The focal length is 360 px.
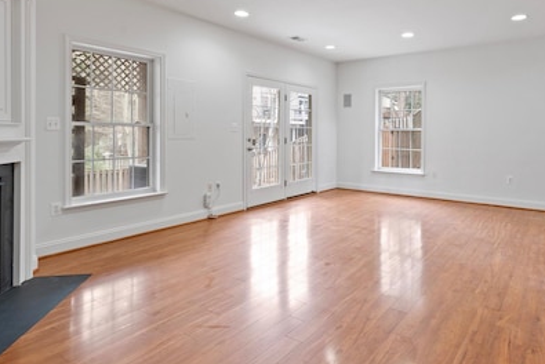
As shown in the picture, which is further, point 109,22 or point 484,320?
point 109,22

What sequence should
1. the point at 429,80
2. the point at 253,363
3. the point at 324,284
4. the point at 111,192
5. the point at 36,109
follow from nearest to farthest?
the point at 253,363 < the point at 324,284 < the point at 36,109 < the point at 111,192 < the point at 429,80

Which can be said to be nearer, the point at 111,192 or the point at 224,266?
the point at 224,266

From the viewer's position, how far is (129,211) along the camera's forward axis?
4307 millimetres

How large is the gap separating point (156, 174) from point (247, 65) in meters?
2.08

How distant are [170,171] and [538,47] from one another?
555cm

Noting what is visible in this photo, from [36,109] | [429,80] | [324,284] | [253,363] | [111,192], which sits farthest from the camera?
[429,80]

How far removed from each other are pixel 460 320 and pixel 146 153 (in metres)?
3.71

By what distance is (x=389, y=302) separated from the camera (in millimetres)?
2493

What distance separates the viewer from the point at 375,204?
5.73 m

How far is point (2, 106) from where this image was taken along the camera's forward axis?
2794 millimetres

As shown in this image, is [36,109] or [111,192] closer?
[36,109]

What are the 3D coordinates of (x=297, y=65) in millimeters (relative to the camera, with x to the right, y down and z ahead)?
(476, -2100, 6177)

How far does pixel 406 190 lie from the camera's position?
21.0 ft

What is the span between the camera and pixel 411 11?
3897 millimetres

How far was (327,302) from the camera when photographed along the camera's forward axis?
2551 millimetres

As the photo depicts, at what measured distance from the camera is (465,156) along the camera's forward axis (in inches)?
221

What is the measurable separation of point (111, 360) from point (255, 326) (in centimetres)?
76

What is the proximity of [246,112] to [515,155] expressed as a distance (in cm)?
424

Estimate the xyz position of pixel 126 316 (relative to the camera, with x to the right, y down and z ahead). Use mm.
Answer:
(-897, 833, 2554)

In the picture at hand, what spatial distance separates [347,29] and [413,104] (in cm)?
229

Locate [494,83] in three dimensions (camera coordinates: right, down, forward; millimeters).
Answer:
(3589, -1584, 5152)

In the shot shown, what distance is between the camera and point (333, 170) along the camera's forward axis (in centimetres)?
729
